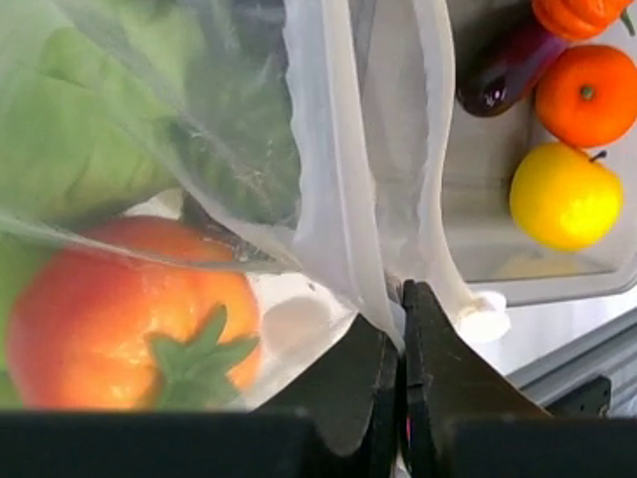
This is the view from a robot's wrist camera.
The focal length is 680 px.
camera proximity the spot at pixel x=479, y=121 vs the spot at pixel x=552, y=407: The spot at pixel x=479, y=121
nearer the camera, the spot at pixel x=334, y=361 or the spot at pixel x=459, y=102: The spot at pixel x=334, y=361
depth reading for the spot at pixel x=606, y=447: 31 mm
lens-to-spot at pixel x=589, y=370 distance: 633 mm
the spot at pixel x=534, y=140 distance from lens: 505 mm
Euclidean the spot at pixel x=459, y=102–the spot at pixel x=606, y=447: 418 mm
